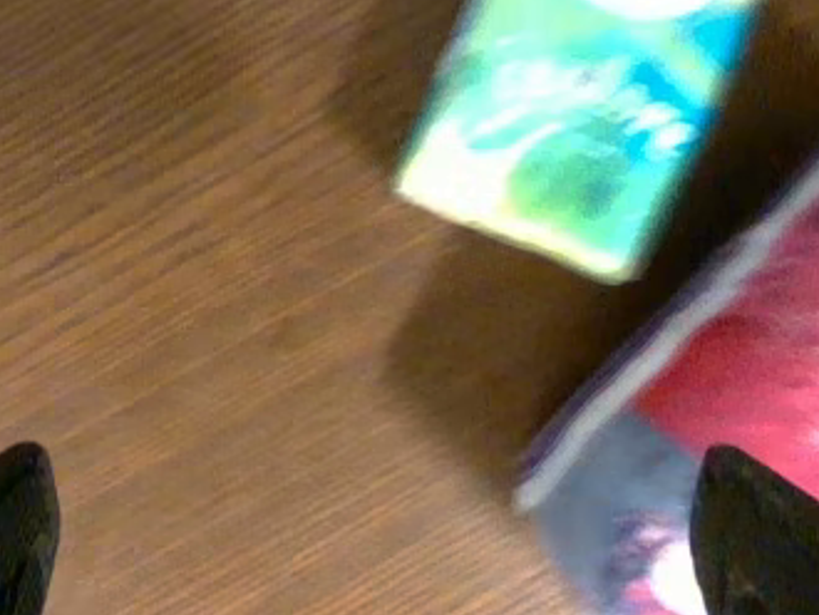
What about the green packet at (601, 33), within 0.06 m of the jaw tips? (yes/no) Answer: no
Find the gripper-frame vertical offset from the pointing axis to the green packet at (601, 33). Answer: up: 0.034 m
